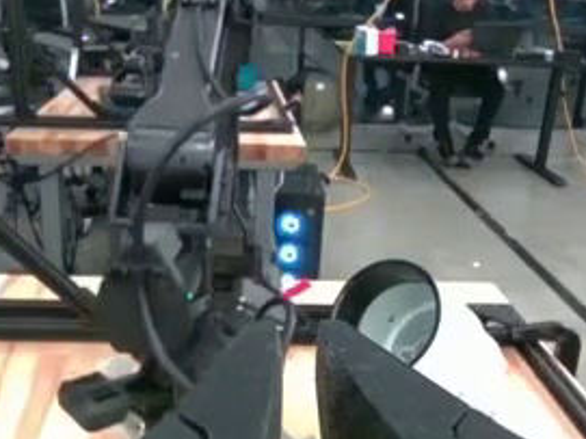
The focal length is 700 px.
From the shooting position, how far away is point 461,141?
171.74 inches

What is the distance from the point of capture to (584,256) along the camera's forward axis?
10.444ft

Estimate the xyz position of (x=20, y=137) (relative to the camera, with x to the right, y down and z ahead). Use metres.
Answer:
(-0.671, -0.202, 1.695)

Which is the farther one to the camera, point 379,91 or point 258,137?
point 379,91

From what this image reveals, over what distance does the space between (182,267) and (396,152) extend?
425.6 cm

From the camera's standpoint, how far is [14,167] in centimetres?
182.9

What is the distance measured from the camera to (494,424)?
2.91 inches

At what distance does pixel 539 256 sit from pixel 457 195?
31.29 inches

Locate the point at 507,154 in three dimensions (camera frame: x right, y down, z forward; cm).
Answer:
(138.6, -41.9, 471.5)

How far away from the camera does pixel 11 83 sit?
1.962m

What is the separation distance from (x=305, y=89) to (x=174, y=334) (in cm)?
363.4

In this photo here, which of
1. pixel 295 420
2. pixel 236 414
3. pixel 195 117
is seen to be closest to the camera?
pixel 236 414

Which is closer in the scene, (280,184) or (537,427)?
(537,427)

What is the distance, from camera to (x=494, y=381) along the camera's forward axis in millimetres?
591

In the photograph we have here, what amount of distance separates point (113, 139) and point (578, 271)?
83.74 inches

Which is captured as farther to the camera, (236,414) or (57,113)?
(57,113)

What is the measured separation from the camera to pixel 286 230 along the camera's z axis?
247.4 centimetres

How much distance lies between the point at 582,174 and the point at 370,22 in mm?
1742

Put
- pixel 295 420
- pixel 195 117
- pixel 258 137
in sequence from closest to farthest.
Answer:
pixel 195 117
pixel 295 420
pixel 258 137

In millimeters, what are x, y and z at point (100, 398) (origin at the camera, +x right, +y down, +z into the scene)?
(-138, 128, 491)

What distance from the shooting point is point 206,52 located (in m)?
0.553

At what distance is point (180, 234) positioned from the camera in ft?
1.533

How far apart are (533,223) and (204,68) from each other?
3236 mm
